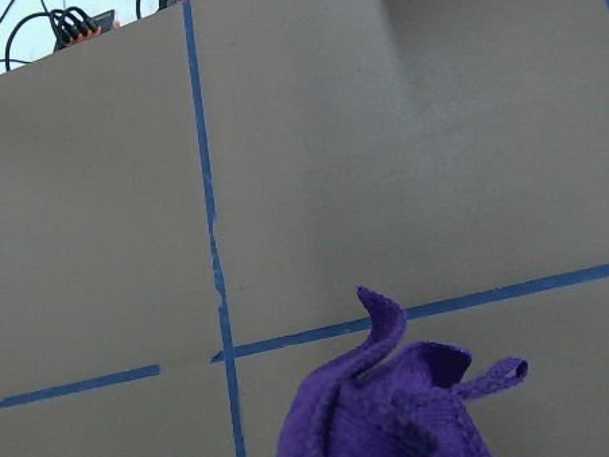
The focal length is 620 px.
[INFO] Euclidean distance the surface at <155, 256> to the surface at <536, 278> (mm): 355
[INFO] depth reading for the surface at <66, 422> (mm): 604
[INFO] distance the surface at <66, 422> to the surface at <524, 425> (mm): 420
